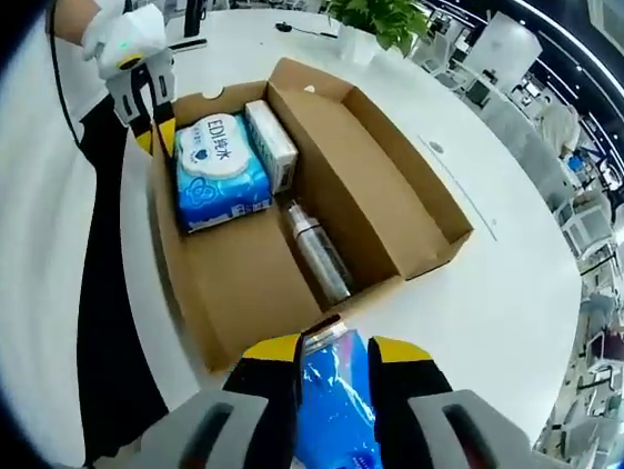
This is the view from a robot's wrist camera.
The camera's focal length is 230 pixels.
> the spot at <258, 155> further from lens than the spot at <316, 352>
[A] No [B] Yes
B
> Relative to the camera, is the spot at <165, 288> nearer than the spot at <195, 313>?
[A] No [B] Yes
A
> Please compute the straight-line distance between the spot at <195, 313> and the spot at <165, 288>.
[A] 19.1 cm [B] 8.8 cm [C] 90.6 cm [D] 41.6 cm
B
